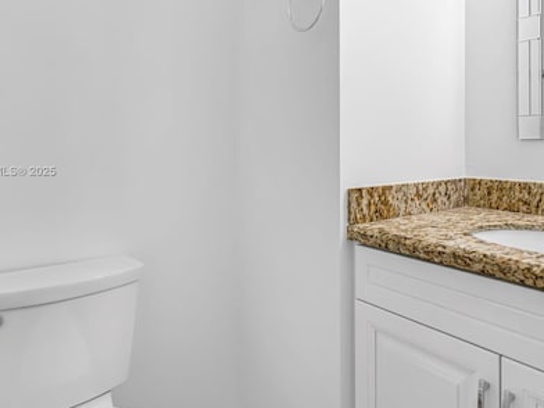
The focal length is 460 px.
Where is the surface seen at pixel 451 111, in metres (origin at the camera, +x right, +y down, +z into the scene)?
(0.61, -0.31, 1.47)

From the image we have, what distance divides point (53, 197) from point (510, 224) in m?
1.30

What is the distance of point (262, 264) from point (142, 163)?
20.5 inches

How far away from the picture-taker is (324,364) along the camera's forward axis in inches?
52.9

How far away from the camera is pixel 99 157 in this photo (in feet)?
4.83

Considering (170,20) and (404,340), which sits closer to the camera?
(404,340)

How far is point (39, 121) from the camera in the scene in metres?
1.38

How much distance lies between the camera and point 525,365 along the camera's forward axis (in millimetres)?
844

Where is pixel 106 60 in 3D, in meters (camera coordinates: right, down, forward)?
(-0.50, -0.44, 1.45)

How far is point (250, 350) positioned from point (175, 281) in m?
0.37

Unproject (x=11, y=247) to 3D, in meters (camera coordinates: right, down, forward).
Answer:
(-0.71, 0.12, 1.37)

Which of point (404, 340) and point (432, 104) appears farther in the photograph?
point (432, 104)

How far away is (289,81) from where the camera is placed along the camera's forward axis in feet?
4.57

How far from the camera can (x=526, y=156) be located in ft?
4.40

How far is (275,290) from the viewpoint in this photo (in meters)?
1.55

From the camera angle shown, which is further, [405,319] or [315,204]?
[315,204]

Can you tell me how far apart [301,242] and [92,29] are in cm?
90

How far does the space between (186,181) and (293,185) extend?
417 mm

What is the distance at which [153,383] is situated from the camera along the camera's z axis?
5.33 ft

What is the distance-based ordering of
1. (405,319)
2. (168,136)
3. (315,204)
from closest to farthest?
(405,319)
(315,204)
(168,136)

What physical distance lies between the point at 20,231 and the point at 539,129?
1.53 m

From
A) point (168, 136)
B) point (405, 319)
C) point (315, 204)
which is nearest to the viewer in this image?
point (405, 319)

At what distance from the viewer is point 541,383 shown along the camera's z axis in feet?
2.68
